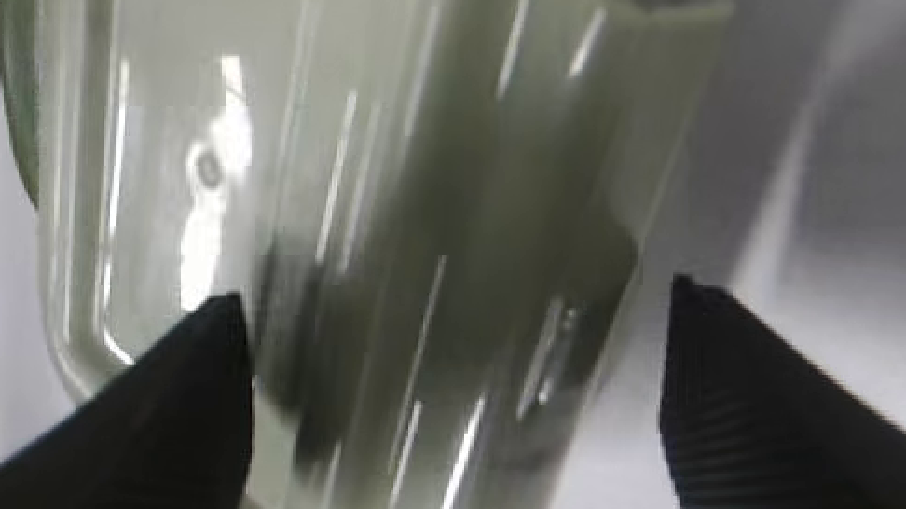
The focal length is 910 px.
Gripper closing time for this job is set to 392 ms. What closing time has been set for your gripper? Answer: 392 ms
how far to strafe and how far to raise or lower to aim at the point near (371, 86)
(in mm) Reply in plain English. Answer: 10 mm to the left and 36 mm up should do it.
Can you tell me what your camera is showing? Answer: A blurry close-up of a glossy, pale grey-green object with bright reflections, with two dark gripper fingers at the lower edges and a greyish surface behind.
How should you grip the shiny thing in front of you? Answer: Gently but firmly, since its smooth surface may slip.
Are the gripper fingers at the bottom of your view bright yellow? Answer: No, they're black.
